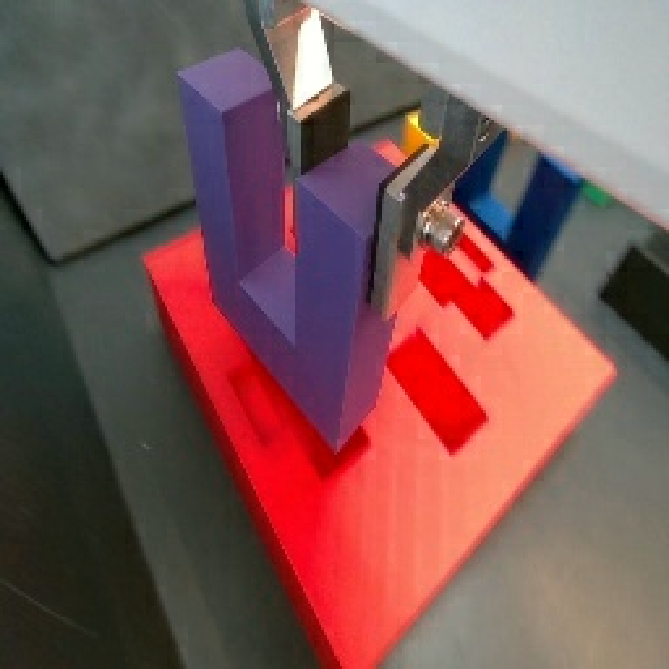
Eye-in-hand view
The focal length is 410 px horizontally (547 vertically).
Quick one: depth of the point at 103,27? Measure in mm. It's about 338 millimeters away.
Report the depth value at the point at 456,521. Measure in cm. Approximately 21.1 centimeters.
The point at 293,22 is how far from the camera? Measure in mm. Around 119 millimeters.
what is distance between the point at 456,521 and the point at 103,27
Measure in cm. Just about 38.9 centimeters.
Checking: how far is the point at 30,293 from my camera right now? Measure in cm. It's roughly 27.9 centimeters from the lens.
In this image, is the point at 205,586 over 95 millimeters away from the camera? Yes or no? yes
